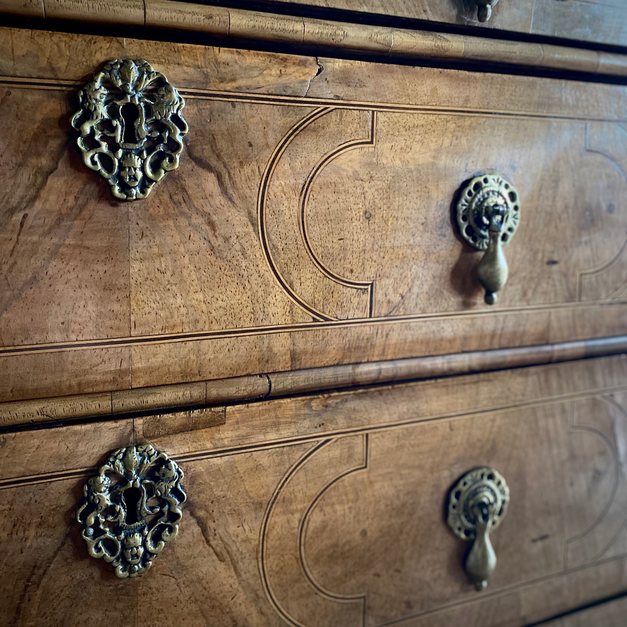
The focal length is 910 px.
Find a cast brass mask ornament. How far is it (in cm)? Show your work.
Location: (130, 126)
Edge pixels: (124, 59), (136, 198)
Size in pixels = √((136 − 124)² + (198 − 59)²) = 140 px
True size ≈ 7.5 cm
Distance = focal length × true size / size in pixels = 910 × 7.5 / 140 = 48.8 cm
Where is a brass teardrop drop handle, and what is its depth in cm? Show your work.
Location: (489, 225)
Edge pixels: (487, 174), (493, 303)
Size in pixels = √((493 − 487)² + (303 − 174)²) = 129 px
True size ≈ 8.1 cm
Distance = focal length × true size / size in pixels = 910 × 8.1 / 129 = 57.1 cm
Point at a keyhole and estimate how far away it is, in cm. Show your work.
Location: (129, 122)
Edge pixels: (129, 102), (129, 143)
Size in pixels = 143 − 102 = 41 px
True size ≈ 2.2 cm
Distance = focal length × true size / size in pixels = 910 × 2.2 / 41 = 48.8 cm
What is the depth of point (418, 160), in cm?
55.6
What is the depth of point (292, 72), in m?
0.517
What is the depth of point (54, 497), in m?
0.502
